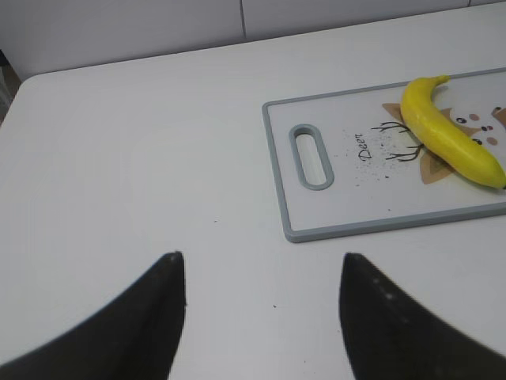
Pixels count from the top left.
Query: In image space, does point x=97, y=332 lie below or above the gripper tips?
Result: below
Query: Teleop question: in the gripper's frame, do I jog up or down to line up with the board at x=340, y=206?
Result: down
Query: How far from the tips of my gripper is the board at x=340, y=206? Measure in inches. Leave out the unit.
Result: 12.3
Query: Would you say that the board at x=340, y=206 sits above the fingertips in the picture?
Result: yes
